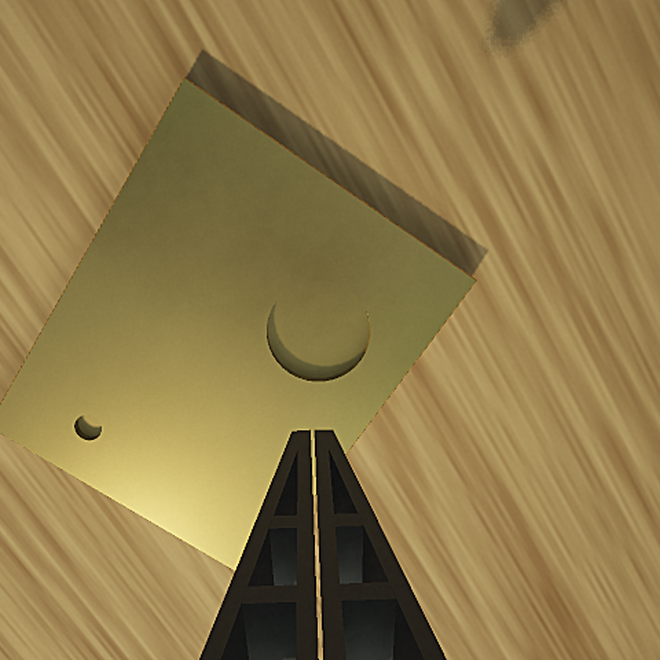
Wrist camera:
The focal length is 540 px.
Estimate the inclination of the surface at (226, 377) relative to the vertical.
around 90 degrees
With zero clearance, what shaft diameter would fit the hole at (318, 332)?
around 1.5 inches
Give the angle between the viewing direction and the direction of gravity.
around 13 degrees
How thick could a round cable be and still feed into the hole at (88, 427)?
around 0.4 inches
